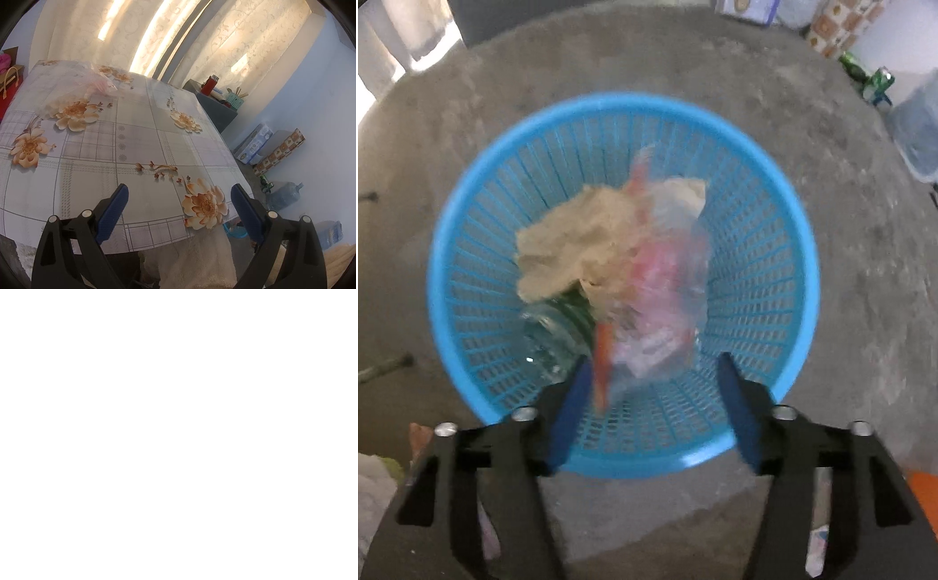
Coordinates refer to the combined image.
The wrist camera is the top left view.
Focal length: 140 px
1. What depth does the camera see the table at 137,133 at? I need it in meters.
0.279
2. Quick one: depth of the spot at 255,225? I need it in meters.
0.065
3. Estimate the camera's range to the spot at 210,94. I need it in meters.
1.110
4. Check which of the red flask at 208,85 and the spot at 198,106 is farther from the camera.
red flask at 208,85
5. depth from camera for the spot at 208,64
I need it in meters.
1.098
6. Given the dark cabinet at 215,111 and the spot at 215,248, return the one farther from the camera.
dark cabinet at 215,111
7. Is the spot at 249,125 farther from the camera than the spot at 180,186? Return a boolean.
true
